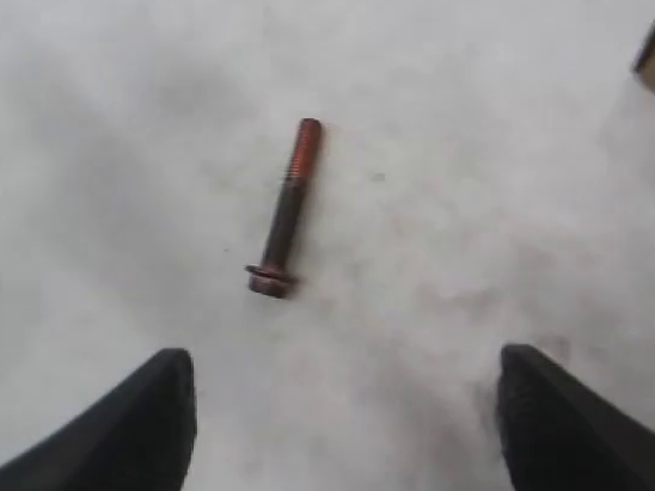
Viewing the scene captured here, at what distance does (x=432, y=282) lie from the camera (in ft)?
0.742

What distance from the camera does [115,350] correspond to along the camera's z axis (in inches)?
10.04

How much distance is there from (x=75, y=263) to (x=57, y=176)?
42mm

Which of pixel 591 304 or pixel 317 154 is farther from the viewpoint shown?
pixel 317 154

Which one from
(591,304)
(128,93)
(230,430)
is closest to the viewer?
(591,304)

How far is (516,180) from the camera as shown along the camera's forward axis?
0.223 meters

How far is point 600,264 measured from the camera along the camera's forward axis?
212 mm

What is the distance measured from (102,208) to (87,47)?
0.079 m

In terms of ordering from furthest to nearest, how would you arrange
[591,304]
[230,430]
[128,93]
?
1. [128,93]
2. [230,430]
3. [591,304]

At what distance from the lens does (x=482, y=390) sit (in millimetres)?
217

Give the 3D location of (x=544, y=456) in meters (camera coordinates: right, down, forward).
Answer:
(0.036, 0.035, 0.099)

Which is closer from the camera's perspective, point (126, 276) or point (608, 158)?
point (608, 158)

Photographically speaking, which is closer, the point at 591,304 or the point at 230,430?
the point at 591,304

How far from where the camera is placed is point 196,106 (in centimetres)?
26.1

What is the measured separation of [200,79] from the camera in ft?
0.861

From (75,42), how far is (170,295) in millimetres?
132

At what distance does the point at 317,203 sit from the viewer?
0.792 ft

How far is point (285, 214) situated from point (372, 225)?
36 millimetres

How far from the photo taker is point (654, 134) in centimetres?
21.4

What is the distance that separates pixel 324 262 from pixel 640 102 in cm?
13.5

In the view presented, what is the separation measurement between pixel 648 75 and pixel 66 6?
25.9cm

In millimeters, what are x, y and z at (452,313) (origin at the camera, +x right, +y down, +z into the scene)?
(48, 26, 223)

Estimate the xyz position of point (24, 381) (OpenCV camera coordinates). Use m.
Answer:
(-0.131, 0.059, 0.264)
